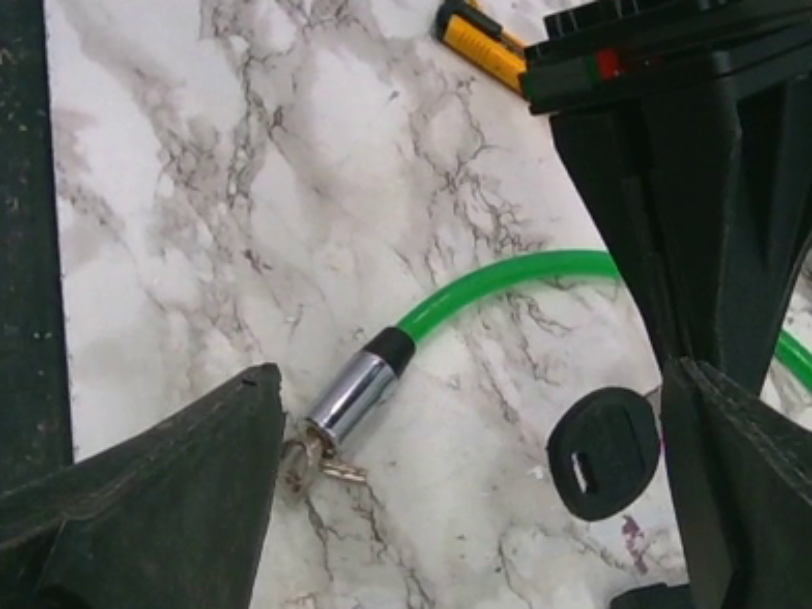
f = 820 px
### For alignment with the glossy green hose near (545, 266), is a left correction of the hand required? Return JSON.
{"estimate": false}

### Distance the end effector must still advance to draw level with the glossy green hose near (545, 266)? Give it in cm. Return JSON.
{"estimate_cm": 18.0}

